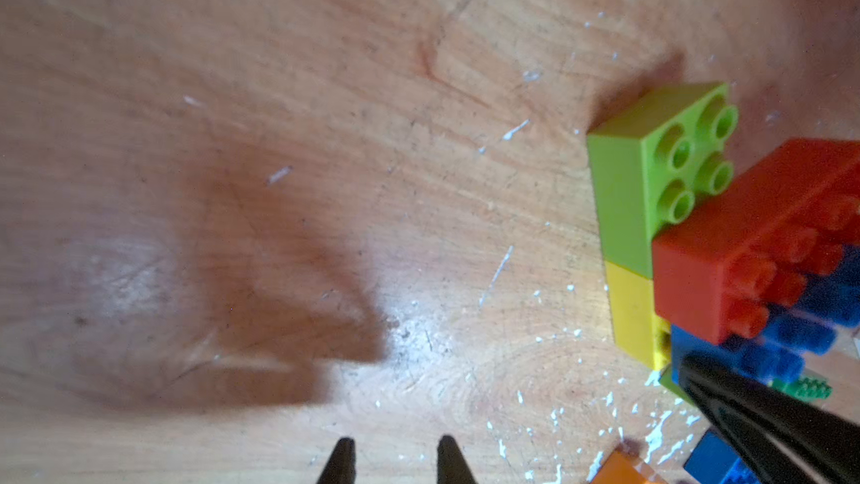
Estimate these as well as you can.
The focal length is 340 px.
Would moving the gripper left in the camera's view bring it closer to the yellow brick at <641, 331>?
Answer: no
Hit the lime brick at <658, 164> sideways toward the nearest side edge of the frame. Which way is that, right or left?
Answer: right
